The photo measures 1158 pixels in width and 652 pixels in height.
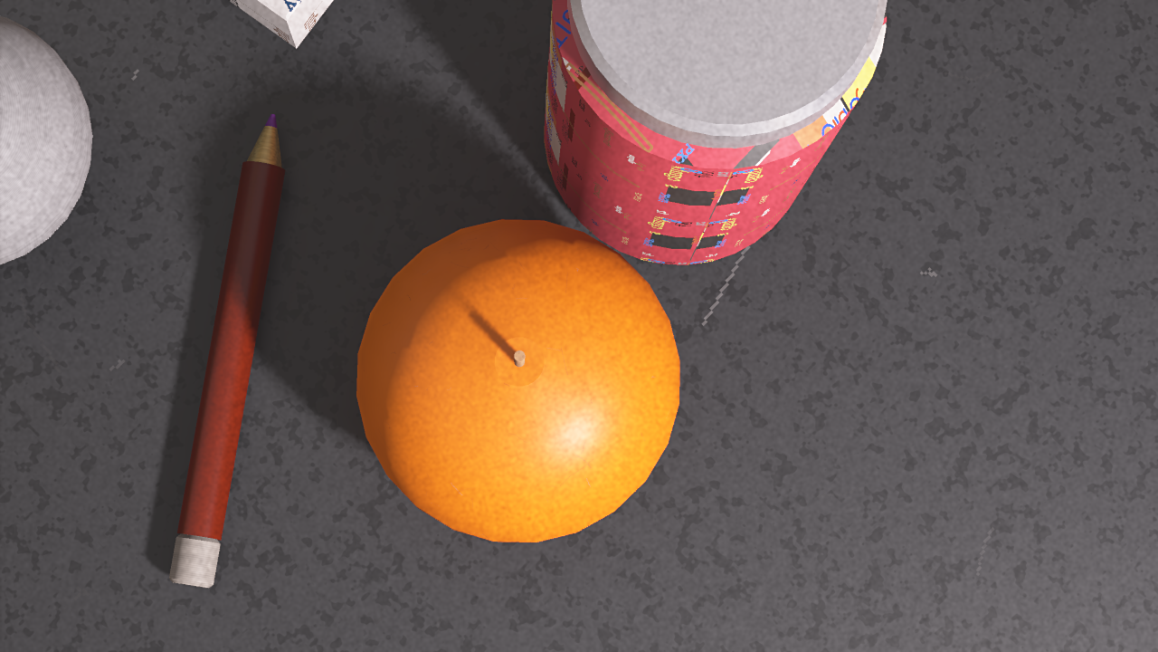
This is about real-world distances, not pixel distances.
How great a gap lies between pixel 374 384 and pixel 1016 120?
7.76 inches

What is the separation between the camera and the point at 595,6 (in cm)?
44.9

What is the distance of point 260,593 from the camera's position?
0.573 metres

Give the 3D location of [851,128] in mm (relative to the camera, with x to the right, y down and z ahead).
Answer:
(75, -54, 596)

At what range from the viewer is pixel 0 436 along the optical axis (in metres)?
0.577

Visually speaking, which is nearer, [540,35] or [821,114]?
[821,114]

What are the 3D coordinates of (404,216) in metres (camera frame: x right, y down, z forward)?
(-0.047, -0.029, 0.589)

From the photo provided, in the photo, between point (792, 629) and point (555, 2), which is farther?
point (792, 629)

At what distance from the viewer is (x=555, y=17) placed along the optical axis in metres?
0.468

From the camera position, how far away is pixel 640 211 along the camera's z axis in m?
0.525

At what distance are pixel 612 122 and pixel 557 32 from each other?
0.076 feet

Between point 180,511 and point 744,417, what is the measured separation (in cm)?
15.1

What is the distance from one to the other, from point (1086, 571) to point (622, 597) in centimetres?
12.4

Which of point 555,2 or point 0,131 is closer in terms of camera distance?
point 555,2

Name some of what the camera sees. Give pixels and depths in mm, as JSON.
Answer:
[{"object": "marker", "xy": [229, 363], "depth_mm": 570}]

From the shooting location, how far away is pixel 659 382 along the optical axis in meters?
0.526

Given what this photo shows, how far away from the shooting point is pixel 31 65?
0.537m

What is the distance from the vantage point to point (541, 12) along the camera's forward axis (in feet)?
1.962
